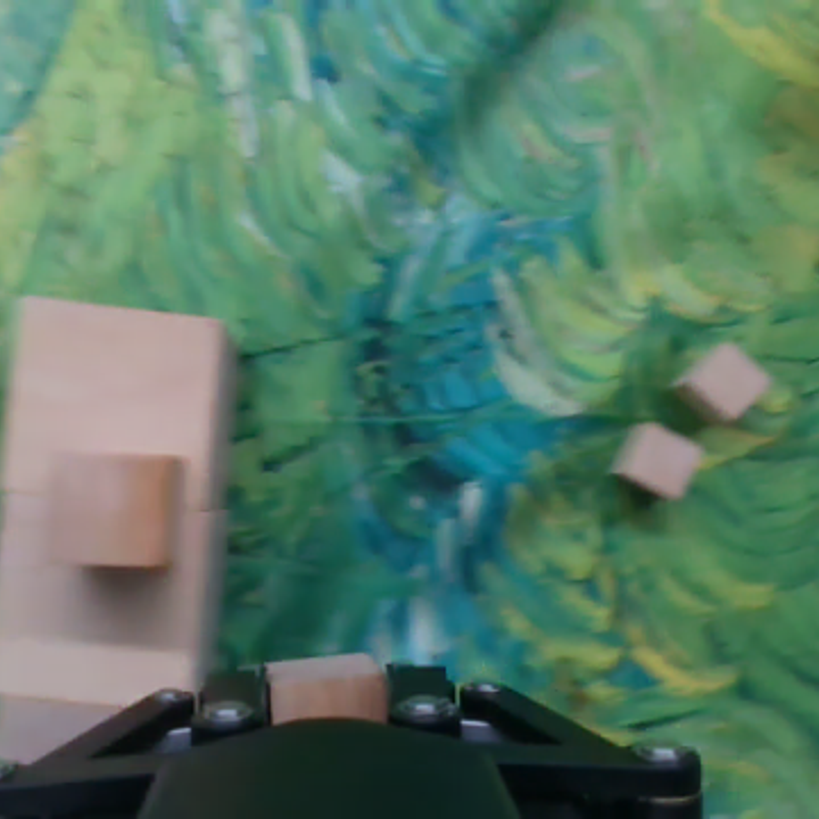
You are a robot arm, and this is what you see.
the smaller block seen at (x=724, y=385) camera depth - 35 cm
